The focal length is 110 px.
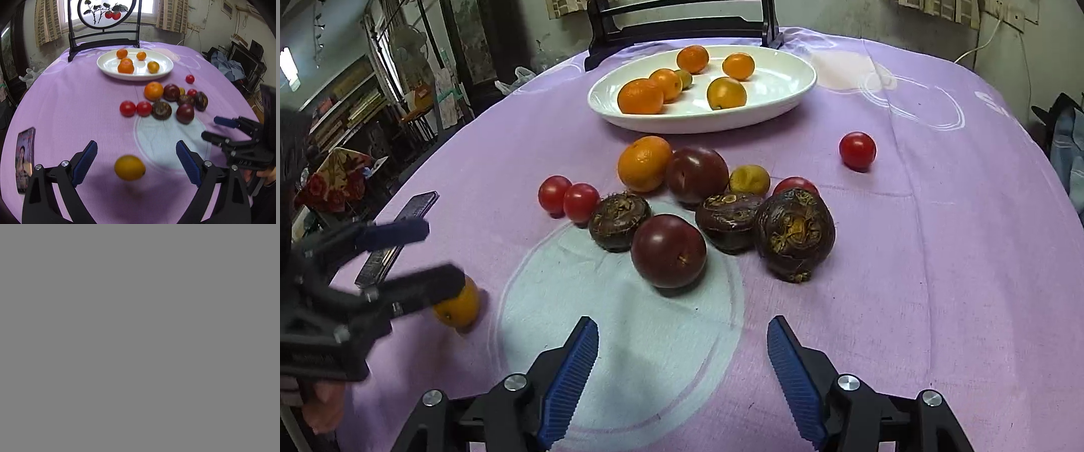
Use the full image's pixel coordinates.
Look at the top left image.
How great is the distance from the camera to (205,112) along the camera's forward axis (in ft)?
0.749

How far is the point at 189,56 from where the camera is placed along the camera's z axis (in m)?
0.467

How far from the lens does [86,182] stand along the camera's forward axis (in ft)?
0.401

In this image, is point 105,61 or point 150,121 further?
point 105,61

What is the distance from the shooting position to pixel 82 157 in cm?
7.8

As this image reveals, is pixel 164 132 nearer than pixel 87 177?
No

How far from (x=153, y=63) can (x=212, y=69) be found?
0.386m

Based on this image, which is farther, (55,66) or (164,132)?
(55,66)

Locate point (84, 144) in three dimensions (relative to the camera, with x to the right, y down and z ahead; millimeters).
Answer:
(-89, 54, 162)

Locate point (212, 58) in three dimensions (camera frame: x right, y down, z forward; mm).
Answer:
(852, -614, 832)

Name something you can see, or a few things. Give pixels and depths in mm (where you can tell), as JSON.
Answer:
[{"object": "round painted screen", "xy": [103, 13]}, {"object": "white plate", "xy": [165, 69]}, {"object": "yellow-orange fruit", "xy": [129, 167], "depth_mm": 115}, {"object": "booklet", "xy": [25, 160]}]

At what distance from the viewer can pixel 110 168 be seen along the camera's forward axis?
142 millimetres

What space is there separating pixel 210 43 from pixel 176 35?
56.2 centimetres

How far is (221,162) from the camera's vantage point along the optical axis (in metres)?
0.144

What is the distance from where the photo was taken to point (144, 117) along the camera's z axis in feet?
0.688

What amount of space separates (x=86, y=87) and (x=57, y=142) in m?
0.160

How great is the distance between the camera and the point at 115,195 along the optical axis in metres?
0.116

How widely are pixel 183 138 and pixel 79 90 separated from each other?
26.9 centimetres
